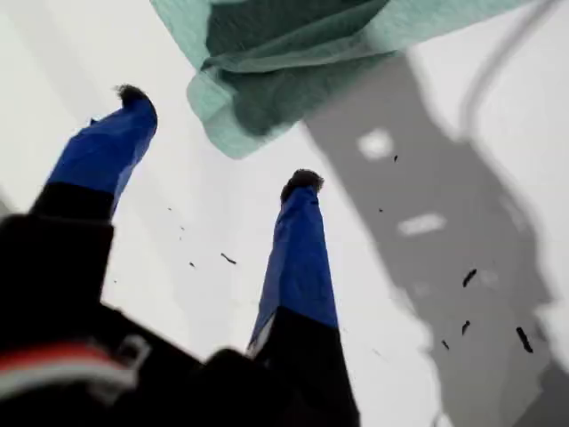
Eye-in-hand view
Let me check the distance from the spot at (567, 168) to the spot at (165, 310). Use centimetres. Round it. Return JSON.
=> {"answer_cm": 26}
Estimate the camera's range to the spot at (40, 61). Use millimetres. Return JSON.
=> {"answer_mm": 233}
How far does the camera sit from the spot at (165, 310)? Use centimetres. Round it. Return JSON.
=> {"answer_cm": 31}
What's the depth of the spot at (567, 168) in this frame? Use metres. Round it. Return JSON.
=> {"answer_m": 0.16}
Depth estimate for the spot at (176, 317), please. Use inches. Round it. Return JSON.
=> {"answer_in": 12}
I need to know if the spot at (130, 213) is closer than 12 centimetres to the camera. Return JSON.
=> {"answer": false}
